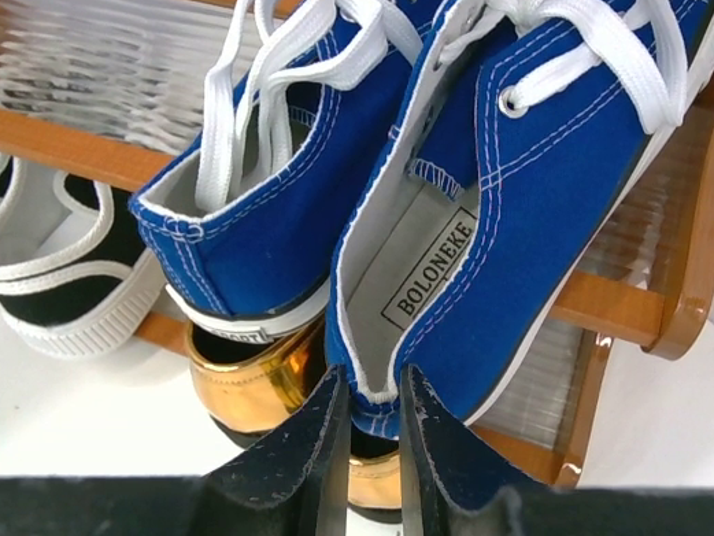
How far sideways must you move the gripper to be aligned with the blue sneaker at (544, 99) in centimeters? right 4.9 centimeters
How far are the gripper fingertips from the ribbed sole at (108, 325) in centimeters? 24.6 centimeters
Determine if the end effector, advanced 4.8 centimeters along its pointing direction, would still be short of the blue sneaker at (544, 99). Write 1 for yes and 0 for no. 1
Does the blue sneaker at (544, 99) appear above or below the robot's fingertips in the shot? above
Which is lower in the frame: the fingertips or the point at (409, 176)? the fingertips
